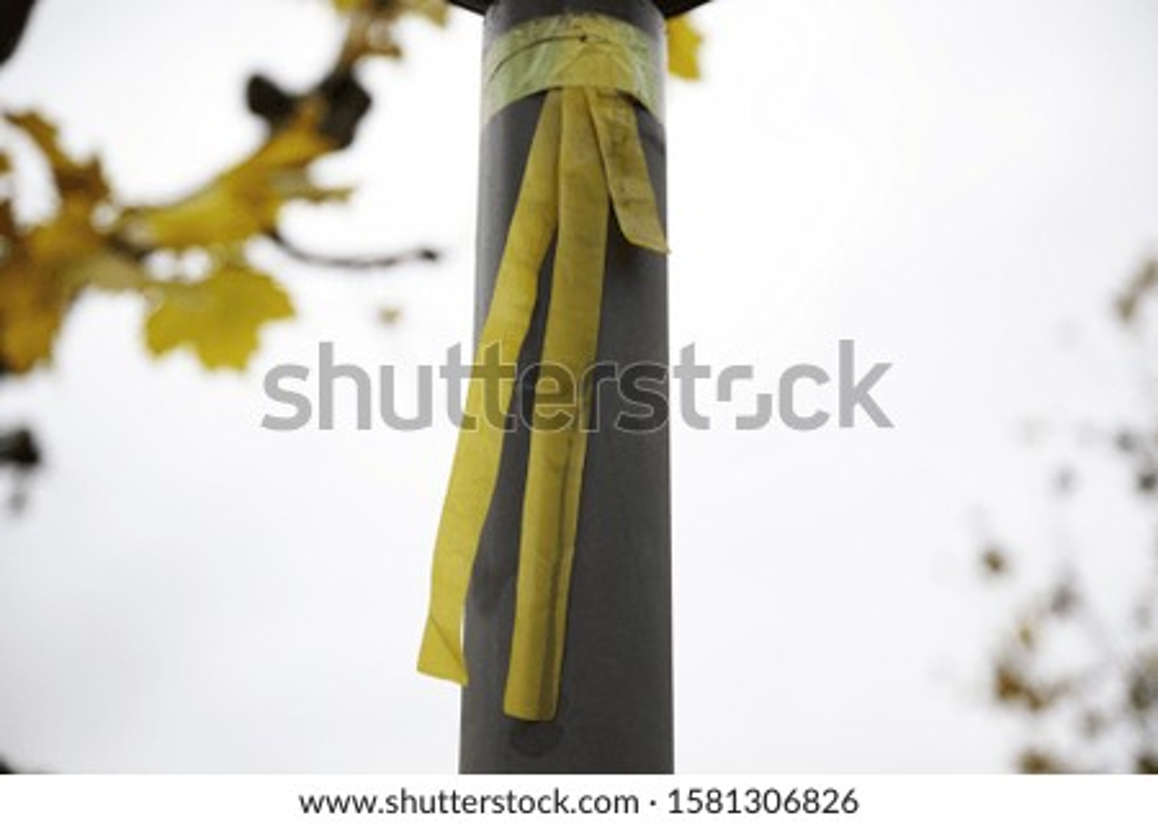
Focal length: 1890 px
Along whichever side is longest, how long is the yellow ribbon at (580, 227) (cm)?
Around 38.0cm.
